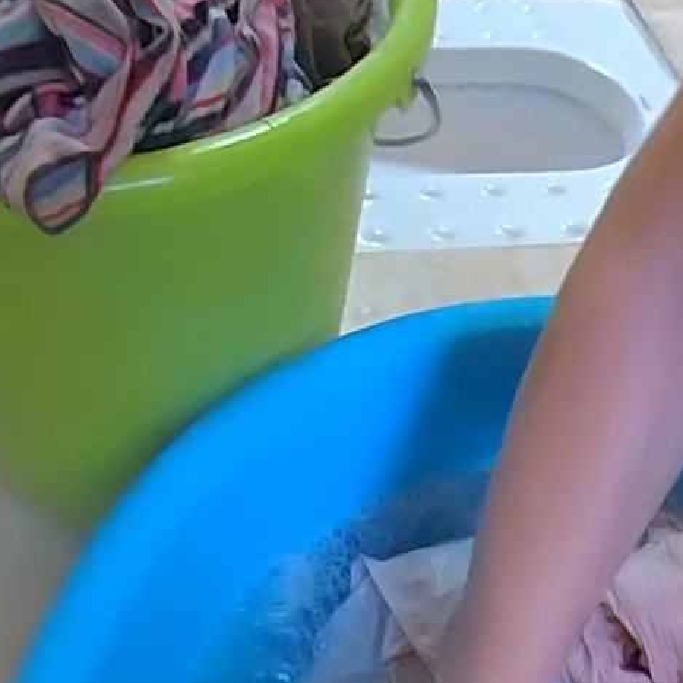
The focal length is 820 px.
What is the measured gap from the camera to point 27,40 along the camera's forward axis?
0.901ft

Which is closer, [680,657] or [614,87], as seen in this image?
[680,657]

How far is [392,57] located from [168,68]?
0.10 meters

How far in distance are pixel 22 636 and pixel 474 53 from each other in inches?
30.22

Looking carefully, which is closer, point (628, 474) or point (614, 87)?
point (628, 474)

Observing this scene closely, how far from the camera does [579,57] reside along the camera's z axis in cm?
101.9

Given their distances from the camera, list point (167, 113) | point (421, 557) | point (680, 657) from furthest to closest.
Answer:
point (421, 557) → point (680, 657) → point (167, 113)

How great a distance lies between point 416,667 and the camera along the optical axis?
1.316 ft

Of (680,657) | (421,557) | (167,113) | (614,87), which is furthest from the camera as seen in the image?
(614,87)

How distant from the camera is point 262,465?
399mm

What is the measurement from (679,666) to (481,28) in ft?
2.56

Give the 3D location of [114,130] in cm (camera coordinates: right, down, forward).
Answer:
(-7.1, -6.5, 26.8)

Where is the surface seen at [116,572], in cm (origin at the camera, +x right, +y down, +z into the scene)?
(-10.0, 10.3, 36.0)

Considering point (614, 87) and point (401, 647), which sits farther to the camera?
point (614, 87)

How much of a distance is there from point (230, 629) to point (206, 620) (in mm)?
13

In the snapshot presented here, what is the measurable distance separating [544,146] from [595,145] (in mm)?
74

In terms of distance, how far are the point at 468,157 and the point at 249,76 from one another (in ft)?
2.35

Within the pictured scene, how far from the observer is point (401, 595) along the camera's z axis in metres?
0.40

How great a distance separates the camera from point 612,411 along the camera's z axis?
29.1 cm

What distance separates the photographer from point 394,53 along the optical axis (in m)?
0.34

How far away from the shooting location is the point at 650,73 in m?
1.04

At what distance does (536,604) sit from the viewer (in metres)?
0.30

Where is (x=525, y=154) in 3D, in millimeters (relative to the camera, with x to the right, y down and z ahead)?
(223, -222, 1020)
